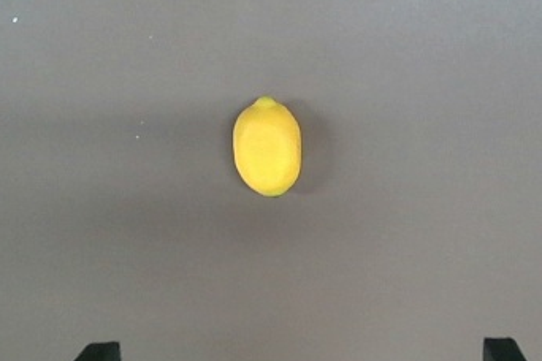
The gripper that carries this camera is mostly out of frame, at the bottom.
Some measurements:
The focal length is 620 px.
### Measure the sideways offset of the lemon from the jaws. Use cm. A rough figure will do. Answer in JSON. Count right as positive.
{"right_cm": -5}

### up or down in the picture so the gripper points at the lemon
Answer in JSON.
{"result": "up"}

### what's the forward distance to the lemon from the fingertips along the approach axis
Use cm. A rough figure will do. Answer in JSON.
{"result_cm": 37}

